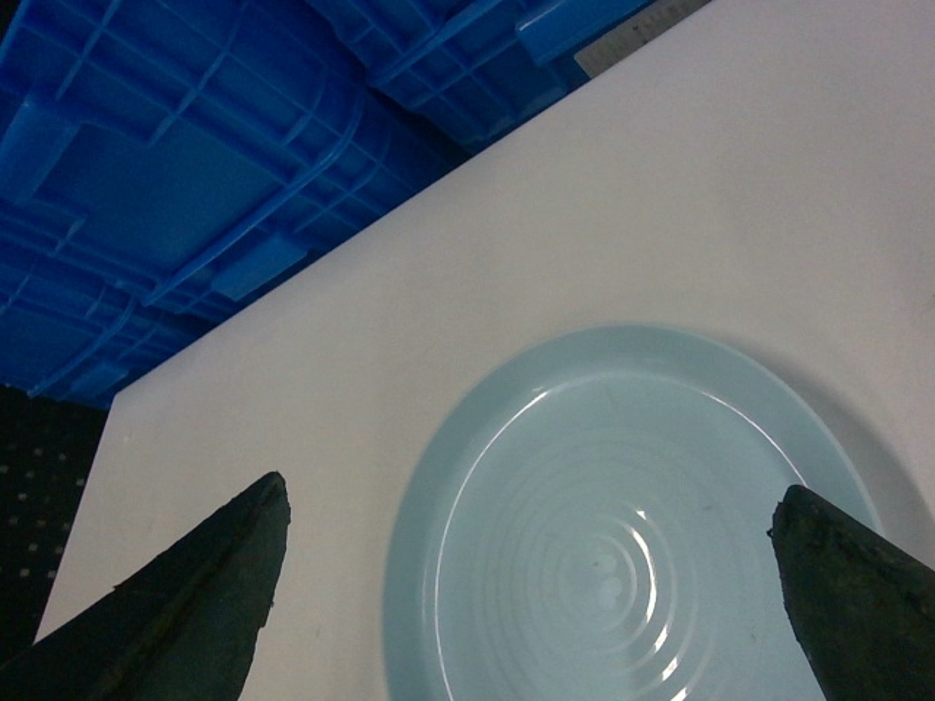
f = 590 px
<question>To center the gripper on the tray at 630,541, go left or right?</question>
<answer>right</answer>
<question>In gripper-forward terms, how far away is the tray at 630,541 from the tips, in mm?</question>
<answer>69</answer>
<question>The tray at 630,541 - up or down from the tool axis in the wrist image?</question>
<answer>down</answer>
